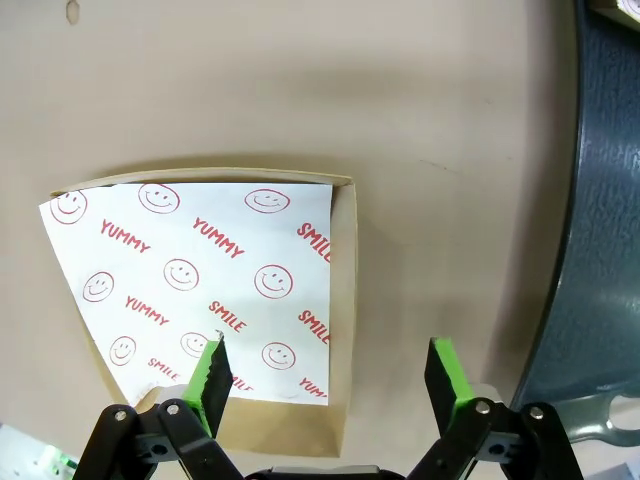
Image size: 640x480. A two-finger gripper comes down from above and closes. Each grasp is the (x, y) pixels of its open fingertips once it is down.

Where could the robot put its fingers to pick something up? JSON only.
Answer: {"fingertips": [[216, 423], [360, 428]]}

